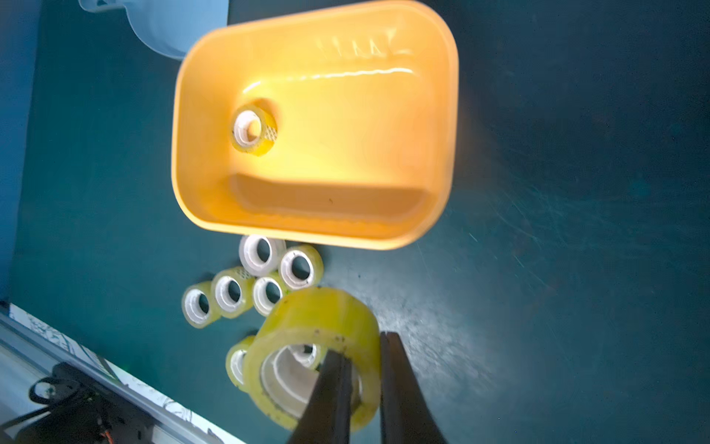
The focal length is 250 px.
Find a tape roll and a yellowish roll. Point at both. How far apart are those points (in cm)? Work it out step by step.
Tape roll: pixel (233, 307), depth ~ 27.3 cm
Yellowish roll: pixel (198, 318), depth ~ 28.5 cm
Gap in the image plane ~ 4.8 cm
Depth gap = 28.5 - 27.3 = 1.2 cm
Straight-line distance = sqrt(gap in the image plane**2 + depth gap**2) = sqrt(4.8**2 + 1.2**2) = 4.9 cm
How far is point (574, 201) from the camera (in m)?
0.197
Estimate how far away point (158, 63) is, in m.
0.325
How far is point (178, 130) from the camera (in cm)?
22.9
